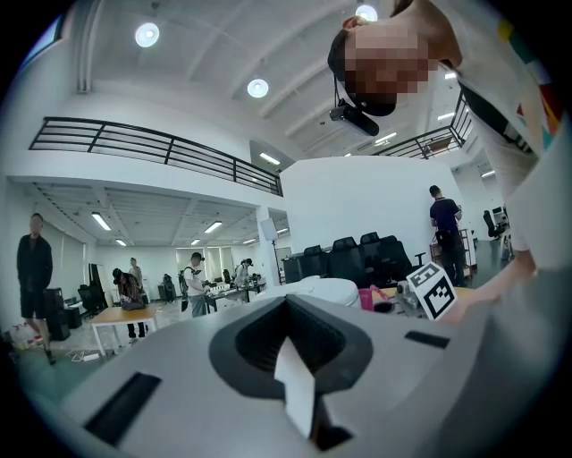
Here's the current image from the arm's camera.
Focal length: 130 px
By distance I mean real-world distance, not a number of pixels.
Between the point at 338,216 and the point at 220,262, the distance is 6.76 m.
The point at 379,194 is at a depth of 2.57 m.
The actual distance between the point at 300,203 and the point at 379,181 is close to 2.11 m.
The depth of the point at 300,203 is 3.84 m.
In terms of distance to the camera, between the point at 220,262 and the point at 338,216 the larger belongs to the point at 220,262.
